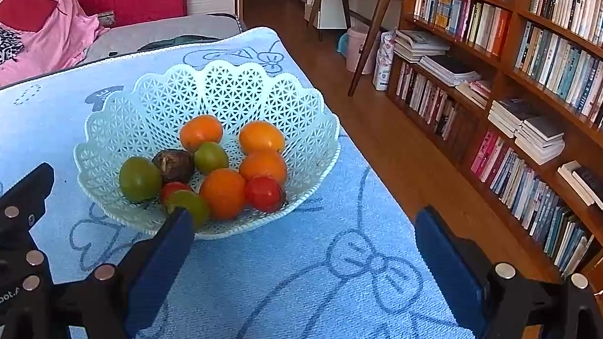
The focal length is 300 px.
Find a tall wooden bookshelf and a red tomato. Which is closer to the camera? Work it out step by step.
Tall wooden bookshelf: at (509, 84), depth ≈ 103.7 cm
Red tomato: at (263, 193), depth ≈ 19.3 cm
Comparison: 19.3 < 103.7
Closer to the camera: red tomato
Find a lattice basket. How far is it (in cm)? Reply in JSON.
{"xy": [141, 121], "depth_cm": 26.2}
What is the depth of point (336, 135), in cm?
22.6
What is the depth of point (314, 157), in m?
0.239
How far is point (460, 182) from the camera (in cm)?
126.4
